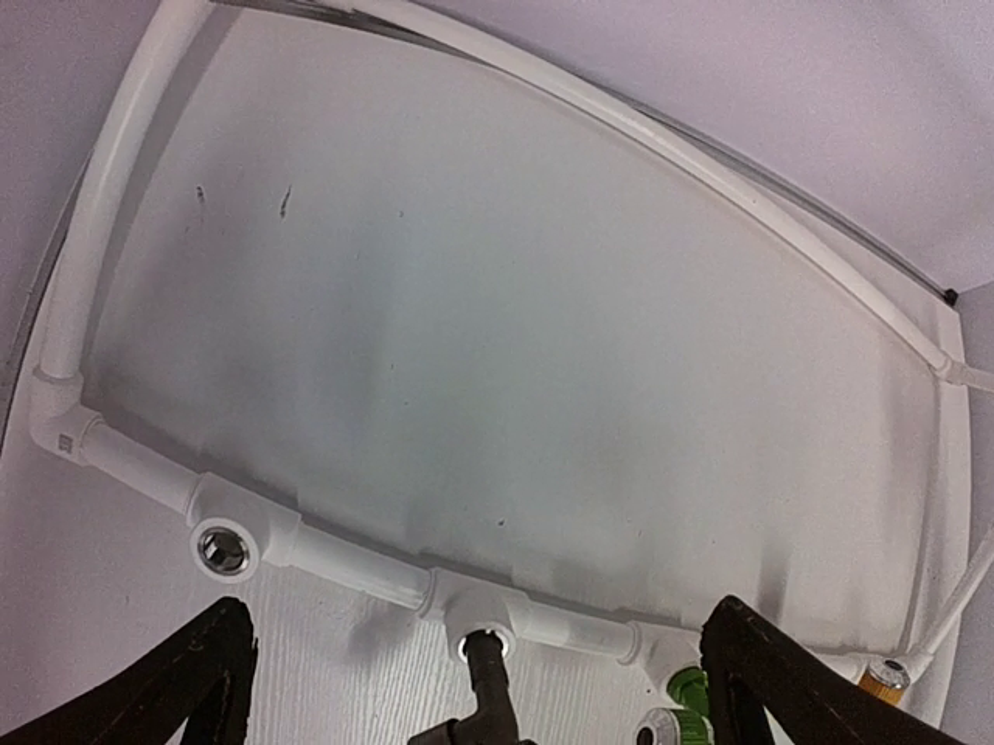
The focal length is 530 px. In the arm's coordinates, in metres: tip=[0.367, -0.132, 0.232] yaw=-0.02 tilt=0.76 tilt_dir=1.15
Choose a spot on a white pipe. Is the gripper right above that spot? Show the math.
White pipe: at (357, 567)
Spot straight below the gripper: (352, 534)
Error right in the picture: about 0.000 m
Error up in the picture: about -0.017 m
Picture right, in the arm's axes = (cos(yaw), sin(yaw)) = (cos(-0.02), sin(-0.02)) = (1.000, -0.020)
Picture up, in the arm's axes = (-sin(yaw), cos(yaw)) = (0.020, 1.000)
Move = error right * picture right + error up * picture up = 0.000 * (1.000, -0.020) + (-0.017) * (0.020, 1.000) = (0.000, -0.017) m
New position = tip + move = (0.367, -0.132) + (0.000, -0.017) = (0.367, -0.149) m
Length of the move = sqrt(0.000^2 + (-0.017)^2) = 0.017 m
Lined up (within 0.02 m)? 0.017 < 0.02, so yes
